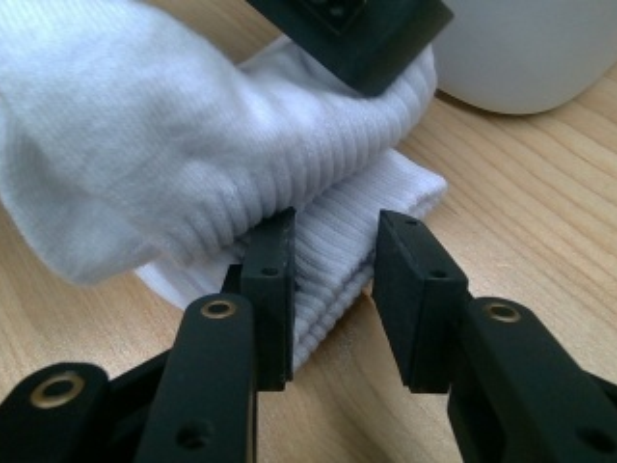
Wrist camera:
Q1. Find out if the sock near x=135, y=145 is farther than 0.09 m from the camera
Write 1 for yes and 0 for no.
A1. 0

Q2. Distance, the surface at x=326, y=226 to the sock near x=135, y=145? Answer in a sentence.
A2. Measured point to point, the surface at x=326, y=226 and the sock near x=135, y=145 are 0.050 m apart.

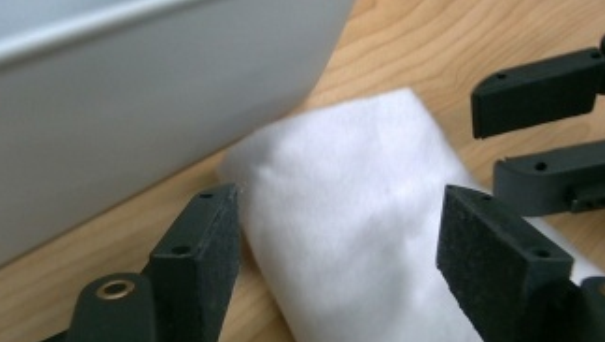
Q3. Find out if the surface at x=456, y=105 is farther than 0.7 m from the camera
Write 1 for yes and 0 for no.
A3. 0

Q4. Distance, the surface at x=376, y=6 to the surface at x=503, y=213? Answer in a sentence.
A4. Measured point to point, the surface at x=376, y=6 and the surface at x=503, y=213 are 0.286 m apart.

